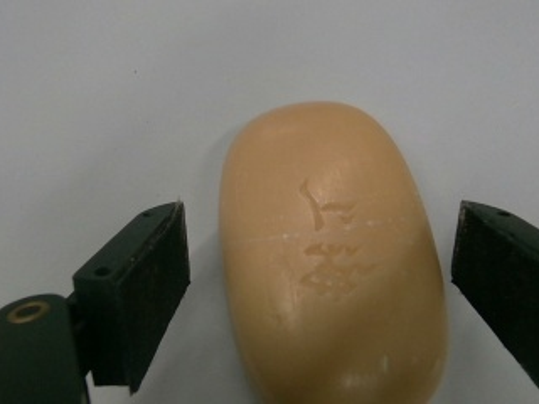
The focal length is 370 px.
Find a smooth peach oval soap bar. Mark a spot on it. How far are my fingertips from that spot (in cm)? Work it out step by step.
Where the fingertips would meet: pixel (316, 223), depth: about 11.2 cm
Smooth peach oval soap bar: pixel (330, 265), depth: about 8.9 cm
Ahead = object depth - fingertip depth = 8.9 - 11.2 = -2.3 cm
Right of the fingertips: about 0.1 cm
Down from the fingertips: about 0.9 cm
Distance = sqrt(ahead^2 + right^2 + down^2) = sqrt((-2.3)^2 + 0.1^2 + 0.9^2) = 2.5 cm
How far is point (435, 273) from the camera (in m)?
0.09
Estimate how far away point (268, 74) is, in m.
0.14
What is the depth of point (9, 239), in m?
0.12
